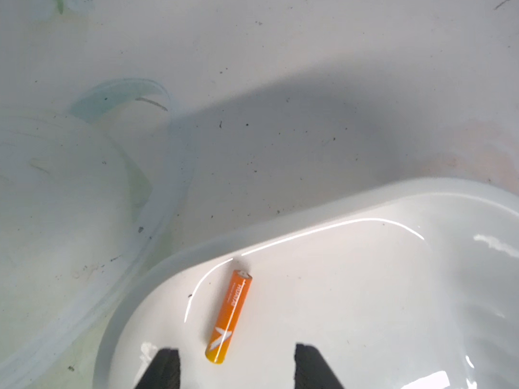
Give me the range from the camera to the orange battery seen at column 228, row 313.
158 mm
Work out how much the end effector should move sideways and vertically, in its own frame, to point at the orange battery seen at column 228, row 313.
5 mm to the left; 45 mm down
